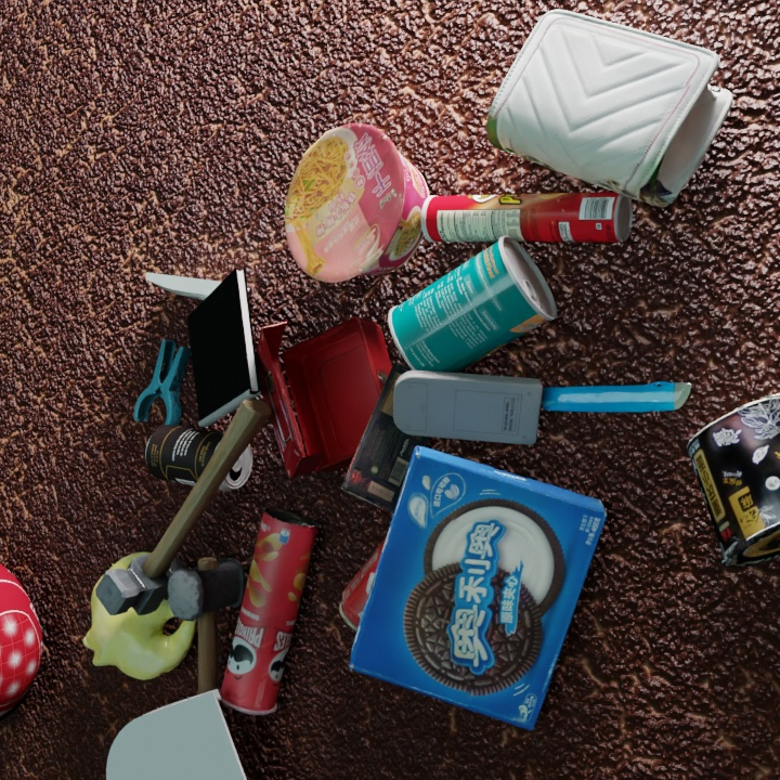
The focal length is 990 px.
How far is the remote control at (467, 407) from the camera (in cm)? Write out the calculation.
Edge pixels: (392, 401), (540, 412)
Physical size parallel to the image plane ≈ 15.4 cm
Size in the image = √((540 - 392)² + (412 - 401)²) = 148 px
Distance = focal length · physical size / size in the image = 990 · 15.4 / 148 = 103.0 cm
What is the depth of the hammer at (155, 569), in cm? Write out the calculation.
Edge pixels: (269, 409), (106, 612)
Physical size parallel to the image plane ≈ 30.8 cm
Size in the image = √((269 - 106)² + (612 - 409)²) = 260 px
Distance = focal length · physical size / size in the image = 990 · 30.8 / 260 = 117.3 cm
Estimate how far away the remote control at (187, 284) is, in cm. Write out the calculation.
Edge pixels: (144, 275), (219, 285)
Physical size parallel to the image plane ≈ 9.8 cm
Size in the image = √((219 - 144)² + (285 - 275)²) = 76 px
Distance = focal length · physical size / size in the image = 990 · 9.8 / 76 = 127.7 cm
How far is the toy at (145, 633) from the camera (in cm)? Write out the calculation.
Edge pixels: (107, 570), (173, 669)
Physical size parallel to the image plane ≈ 15.6 cm
Size in the image = √((173 - 107)² + (669 - 570)²) = 119 px
Distance = focal length · physical size / size in the image = 990 · 15.6 / 119 = 129.8 cm
